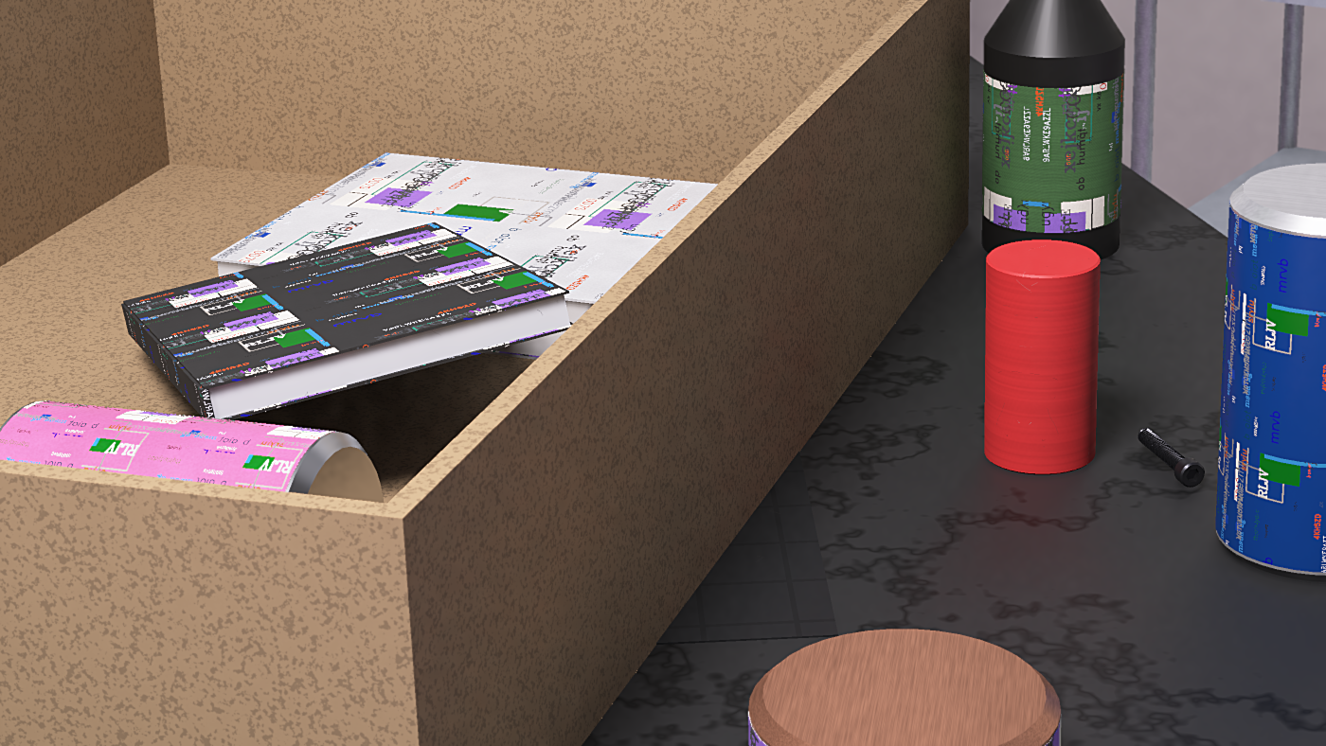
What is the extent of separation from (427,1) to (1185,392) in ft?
1.38

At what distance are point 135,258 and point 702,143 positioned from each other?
0.26 metres

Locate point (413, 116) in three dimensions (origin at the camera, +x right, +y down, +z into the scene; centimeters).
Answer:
(-11.6, -11.9, 131.4)

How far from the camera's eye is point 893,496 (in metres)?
0.98

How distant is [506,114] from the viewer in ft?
4.26

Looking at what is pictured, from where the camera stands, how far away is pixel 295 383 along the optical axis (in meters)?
0.94

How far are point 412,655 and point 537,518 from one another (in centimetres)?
8.5

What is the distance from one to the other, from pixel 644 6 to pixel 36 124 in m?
0.27

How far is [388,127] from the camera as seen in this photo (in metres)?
1.32

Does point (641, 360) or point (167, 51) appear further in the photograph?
point (167, 51)

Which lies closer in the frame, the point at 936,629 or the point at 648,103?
the point at 936,629

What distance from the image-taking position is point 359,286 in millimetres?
1043

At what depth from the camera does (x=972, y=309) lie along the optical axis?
1151mm

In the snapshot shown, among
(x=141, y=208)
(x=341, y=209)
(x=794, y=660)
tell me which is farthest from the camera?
(x=141, y=208)

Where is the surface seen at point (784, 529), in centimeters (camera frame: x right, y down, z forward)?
(4.1, 5.3, 95.5)

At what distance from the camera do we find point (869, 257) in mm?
1090

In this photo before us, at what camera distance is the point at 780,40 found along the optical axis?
124.1cm

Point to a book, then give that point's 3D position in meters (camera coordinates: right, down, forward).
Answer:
(340, 319), at (-0.113, -0.019, 0.992)
